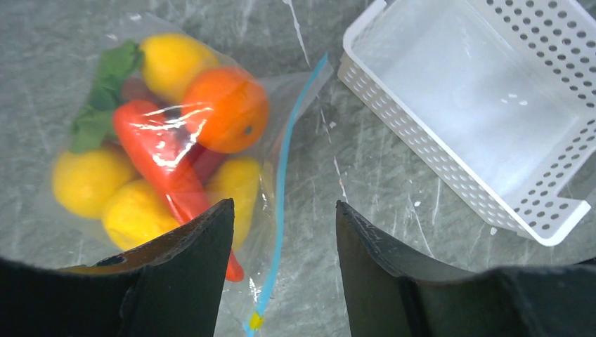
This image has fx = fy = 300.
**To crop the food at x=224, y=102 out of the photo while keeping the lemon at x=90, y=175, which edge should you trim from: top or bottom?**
Top

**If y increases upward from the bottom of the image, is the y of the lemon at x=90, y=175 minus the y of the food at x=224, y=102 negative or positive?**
Negative

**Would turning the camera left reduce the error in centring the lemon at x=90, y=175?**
Yes

